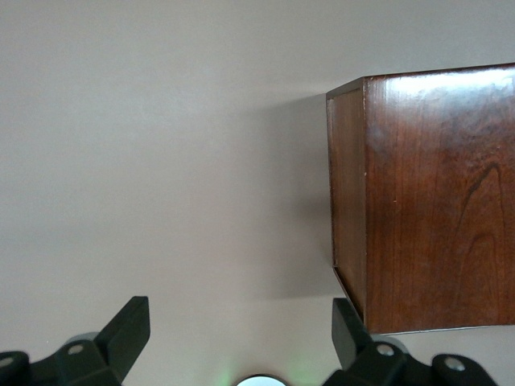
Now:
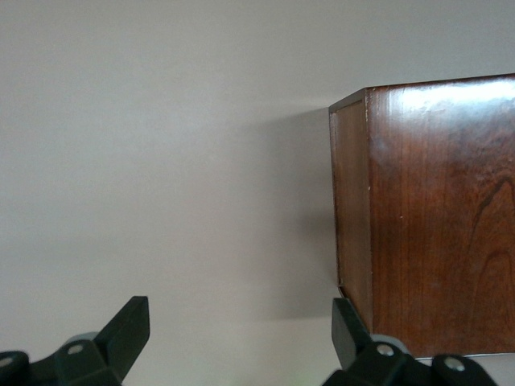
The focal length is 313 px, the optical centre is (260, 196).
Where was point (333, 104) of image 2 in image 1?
[330, 91]
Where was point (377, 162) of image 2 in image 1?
[373, 148]
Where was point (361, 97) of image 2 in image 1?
[359, 86]
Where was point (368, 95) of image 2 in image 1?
[366, 84]
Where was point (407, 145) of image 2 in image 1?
[402, 133]
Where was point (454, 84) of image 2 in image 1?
[448, 73]
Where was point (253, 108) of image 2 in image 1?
[251, 93]
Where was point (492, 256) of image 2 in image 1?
[478, 237]
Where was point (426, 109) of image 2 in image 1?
[420, 98]
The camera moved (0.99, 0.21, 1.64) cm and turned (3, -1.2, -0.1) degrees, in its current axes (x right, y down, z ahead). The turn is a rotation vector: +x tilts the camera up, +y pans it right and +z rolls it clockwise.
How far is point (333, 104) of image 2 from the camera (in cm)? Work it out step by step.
Same point in image 1: (330, 91)
Lens distortion: small
Without the rotation = (330, 91) rotated by (-3, 1.2, 0.1) degrees = (336, 109)
Shift in y = 109 - 104 = 5 px, too small to triangulate
Depth ≈ 52.8 cm
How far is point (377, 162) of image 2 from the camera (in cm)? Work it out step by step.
Same point in image 1: (373, 148)
Lens distortion: small
Without the rotation = (373, 148) rotated by (-3, 1.2, 0.1) degrees = (380, 165)
Shift in x = 380 - 377 = 3 px, too small to triangulate
Depth ≈ 36.0 cm
